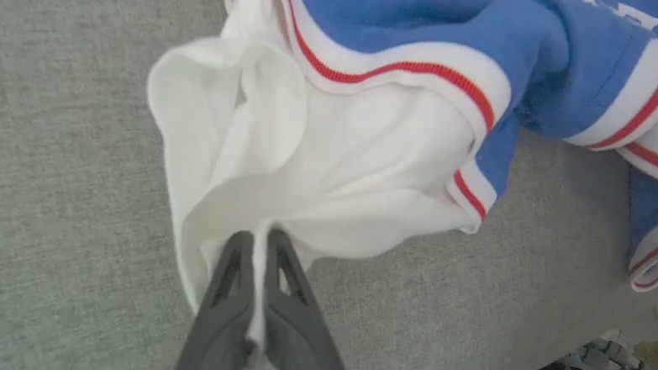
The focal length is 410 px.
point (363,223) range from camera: 118 millimetres
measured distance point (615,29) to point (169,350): 181 millimetres
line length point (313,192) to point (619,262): 212 millimetres
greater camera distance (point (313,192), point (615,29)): point (615,29)
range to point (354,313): 156 millimetres
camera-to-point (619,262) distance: 246 millimetres
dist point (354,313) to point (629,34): 138 millimetres
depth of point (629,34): 156 millimetres
